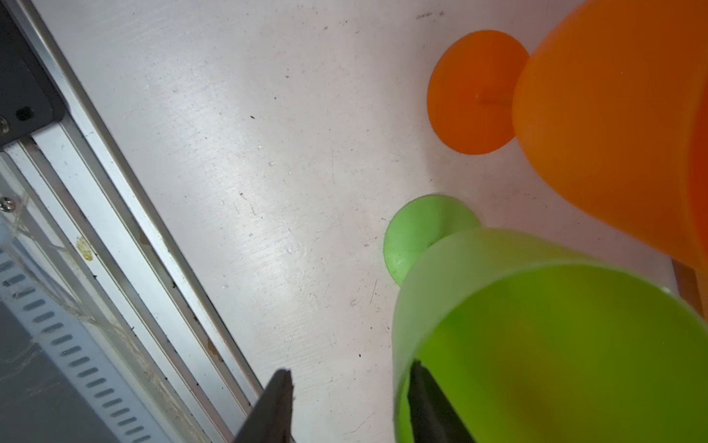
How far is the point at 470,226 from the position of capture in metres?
0.252

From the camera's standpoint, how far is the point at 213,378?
0.284 meters

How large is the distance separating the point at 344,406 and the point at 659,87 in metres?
0.311

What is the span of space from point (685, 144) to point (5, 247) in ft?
1.141

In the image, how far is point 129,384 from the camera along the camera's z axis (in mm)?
276

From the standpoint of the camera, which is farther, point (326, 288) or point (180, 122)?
point (326, 288)

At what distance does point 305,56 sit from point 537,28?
6.03 inches

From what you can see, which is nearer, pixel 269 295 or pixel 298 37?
pixel 298 37

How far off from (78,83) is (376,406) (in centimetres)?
32.8

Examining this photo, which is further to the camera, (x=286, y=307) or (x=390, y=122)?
(x=286, y=307)

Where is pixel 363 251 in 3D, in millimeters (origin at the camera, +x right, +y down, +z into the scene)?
(7, 21, 255)

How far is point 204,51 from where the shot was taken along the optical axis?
19.6cm

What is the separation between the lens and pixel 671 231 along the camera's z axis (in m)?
0.076

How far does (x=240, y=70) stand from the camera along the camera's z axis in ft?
0.663

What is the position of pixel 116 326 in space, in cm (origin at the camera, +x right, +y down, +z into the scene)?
(-18.4, 7.5, 25.5)

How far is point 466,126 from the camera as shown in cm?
22.7

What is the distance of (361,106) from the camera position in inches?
8.55
